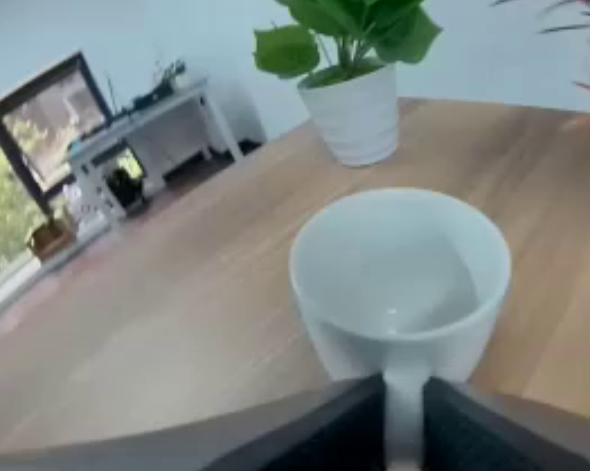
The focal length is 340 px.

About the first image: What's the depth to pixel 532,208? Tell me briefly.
23.4 cm, roughly.
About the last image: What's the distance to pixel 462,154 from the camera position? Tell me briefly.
I'd estimate 34.2 cm.
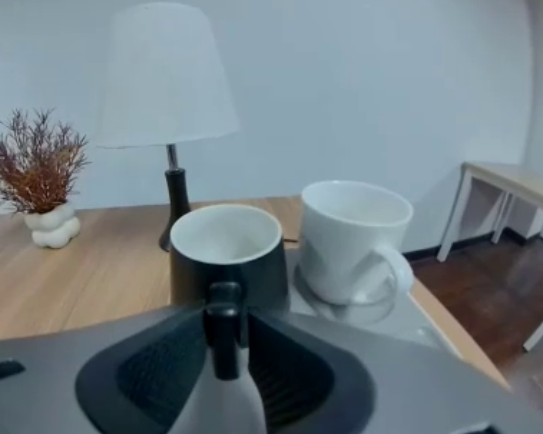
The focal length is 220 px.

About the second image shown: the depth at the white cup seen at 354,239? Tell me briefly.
13.4 cm from the camera.
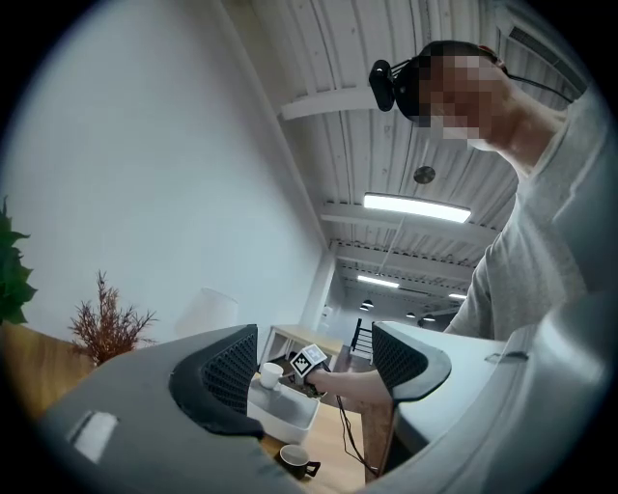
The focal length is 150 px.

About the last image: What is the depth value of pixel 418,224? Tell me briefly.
Roughly 182.9 cm.
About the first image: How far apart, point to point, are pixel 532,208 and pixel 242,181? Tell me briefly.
Looks like 39.5 cm.
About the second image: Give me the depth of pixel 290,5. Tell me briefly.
The camera is 64.7 cm from pixel 290,5.
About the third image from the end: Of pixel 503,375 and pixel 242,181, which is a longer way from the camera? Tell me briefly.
Pixel 242,181 is further.
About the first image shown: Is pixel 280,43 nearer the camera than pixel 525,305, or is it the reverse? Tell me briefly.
Pixel 525,305 is nearer the lens.
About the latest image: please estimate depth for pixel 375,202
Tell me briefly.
The camera is 138.3 cm from pixel 375,202.
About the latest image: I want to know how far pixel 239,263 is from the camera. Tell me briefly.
About 123.5 cm from the camera.
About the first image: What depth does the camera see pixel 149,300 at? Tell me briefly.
Looks like 36.2 cm.
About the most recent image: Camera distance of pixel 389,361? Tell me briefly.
Somewhere near 7.8 cm.
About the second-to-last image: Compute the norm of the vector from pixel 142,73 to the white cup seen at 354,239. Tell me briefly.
approx 26.1 cm
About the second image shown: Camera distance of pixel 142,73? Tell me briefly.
Around 18.1 cm.
